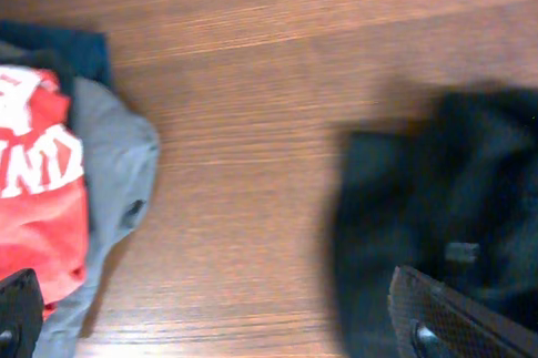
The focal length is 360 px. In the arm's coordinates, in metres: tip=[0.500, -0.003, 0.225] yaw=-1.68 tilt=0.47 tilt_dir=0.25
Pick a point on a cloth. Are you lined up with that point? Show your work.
Cloth: pixel (455, 204)
Spot straight below the gripper: (262, 193)
Gap right in the image ≈ 0.156 m
Gap up in the image ≈ -0.005 m
Image right, in the arm's axes = (cos(yaw), sin(yaw)) = (cos(-1.68), sin(-1.68)) = (-0.109, -0.994)
Image up, in the arm's axes = (-sin(yaw), cos(yaw)) = (0.994, -0.109)
Move = gap right × image right + gap up × image up = 0.156 × (-0.109, -0.994) + (-0.005) × (0.994, -0.109) = (-0.022, -0.155) m
Target = tip + move = (0.500, -0.003) + (-0.022, -0.155) = (0.478, -0.158) m
Distance to move = √((-0.022)² + (-0.155)²) = 0.157 m
Lined up (within 0.02 m)? 0.157 ≥ 0.02, so no
